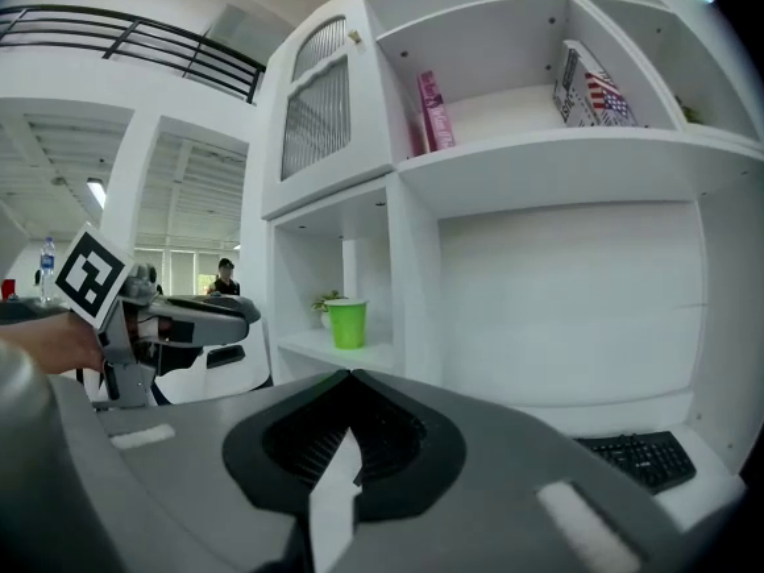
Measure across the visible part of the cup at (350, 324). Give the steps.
True span ≈ 5.7 cm
Endpoints: (329, 324), (365, 324)
Span in the image = 365 − 329 = 36 px
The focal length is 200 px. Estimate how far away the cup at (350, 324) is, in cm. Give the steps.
Distance = focal length × true span / span in the image = 200 × 5.7 / 36 = 31.7 cm
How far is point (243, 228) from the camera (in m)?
1.278
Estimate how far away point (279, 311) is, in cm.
38.0
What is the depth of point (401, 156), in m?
0.245
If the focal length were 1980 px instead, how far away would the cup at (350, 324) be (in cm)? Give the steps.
Distance = focal length × true span / span in the image = 1980 × 5.7 / 36 = 313.5 cm
